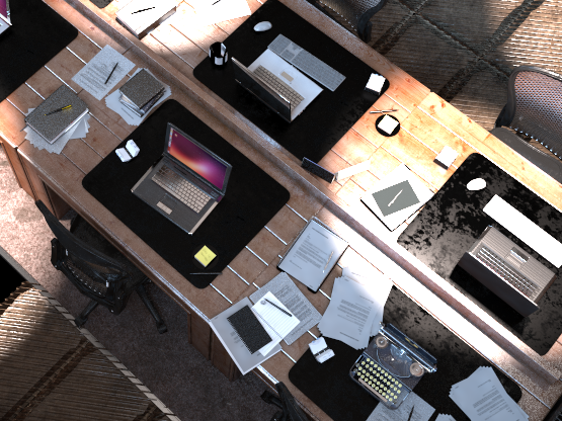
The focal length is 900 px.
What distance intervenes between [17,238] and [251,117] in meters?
1.57

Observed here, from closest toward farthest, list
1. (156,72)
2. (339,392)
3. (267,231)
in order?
(339,392), (267,231), (156,72)

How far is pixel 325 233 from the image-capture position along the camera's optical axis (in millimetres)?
4474

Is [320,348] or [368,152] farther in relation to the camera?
[368,152]

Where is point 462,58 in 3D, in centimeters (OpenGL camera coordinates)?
(115, 98, -583)

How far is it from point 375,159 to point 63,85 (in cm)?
167

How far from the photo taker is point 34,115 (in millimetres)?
4538

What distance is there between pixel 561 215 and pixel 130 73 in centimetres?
232

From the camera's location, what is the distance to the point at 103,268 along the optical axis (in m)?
4.30

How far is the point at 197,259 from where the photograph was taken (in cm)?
435

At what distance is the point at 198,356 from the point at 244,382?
28cm

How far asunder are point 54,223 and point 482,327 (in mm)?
2042

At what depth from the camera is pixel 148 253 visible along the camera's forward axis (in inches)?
172

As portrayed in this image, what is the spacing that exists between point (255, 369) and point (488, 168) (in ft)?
5.15

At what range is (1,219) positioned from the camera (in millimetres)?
5134

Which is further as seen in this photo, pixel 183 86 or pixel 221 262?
pixel 183 86

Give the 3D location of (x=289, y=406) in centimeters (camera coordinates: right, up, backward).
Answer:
(3, -82, -388)

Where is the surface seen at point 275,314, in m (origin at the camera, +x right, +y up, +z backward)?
(-0.03, -0.49, -4.30)

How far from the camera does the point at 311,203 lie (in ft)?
14.9

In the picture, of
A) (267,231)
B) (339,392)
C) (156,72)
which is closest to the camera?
(339,392)

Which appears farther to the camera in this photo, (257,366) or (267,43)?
(267,43)

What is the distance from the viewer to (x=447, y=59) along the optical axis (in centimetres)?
582

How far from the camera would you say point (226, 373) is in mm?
4841
